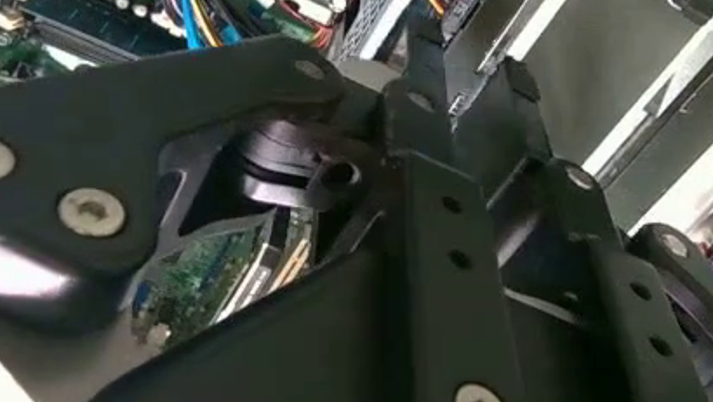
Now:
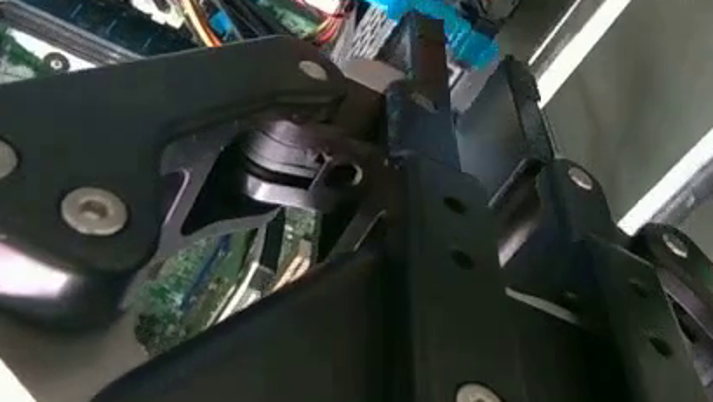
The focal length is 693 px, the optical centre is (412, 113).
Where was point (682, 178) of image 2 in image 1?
[609, 152]
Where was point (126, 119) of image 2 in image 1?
on the gripper
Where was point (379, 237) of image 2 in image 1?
on the gripper
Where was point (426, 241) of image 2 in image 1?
on the gripper
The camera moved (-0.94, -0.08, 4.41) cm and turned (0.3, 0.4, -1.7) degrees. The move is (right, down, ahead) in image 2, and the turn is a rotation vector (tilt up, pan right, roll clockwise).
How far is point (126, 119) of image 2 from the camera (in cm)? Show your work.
In image 1: it moves with the camera, so can't triangulate
Depth by eye ≈ 8.1 cm
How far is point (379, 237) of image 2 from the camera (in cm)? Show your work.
In image 1: it moves with the camera, so can't triangulate
Depth by eye ≈ 9.1 cm
